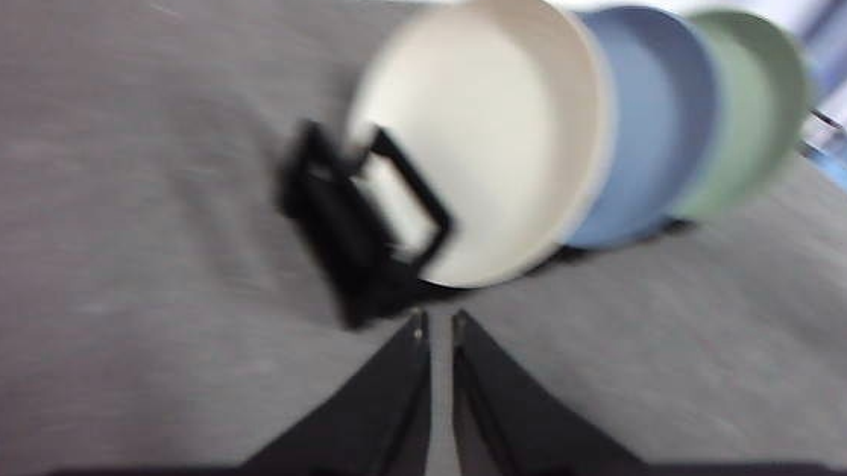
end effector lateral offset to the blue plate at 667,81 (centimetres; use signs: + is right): 17
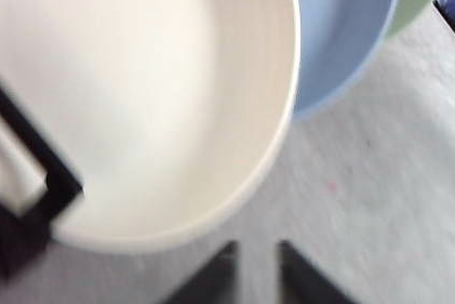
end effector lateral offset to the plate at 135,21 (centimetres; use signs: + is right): -6
